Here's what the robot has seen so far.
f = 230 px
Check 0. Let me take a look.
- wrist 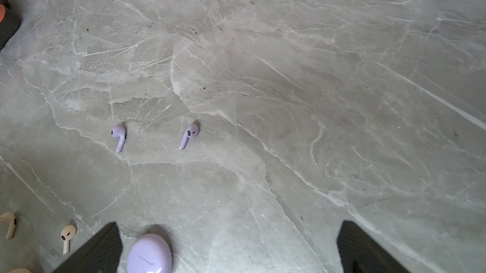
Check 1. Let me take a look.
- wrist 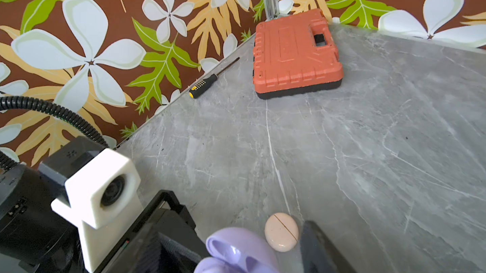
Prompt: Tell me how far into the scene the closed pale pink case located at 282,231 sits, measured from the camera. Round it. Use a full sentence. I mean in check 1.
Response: The range from the camera to the closed pale pink case located at 282,231 is 33cm.

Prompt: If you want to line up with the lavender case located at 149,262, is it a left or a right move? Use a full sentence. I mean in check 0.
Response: To bring the tool in line with the lavender case located at 149,262, nudge it left.

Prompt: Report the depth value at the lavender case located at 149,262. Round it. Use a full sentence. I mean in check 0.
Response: The camera depth at the lavender case located at 149,262 is 23cm.

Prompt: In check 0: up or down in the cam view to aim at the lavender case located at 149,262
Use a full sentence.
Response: Judging by the wrist camera, the tool tip reaches alignment with the lavender case located at 149,262 by moving down.

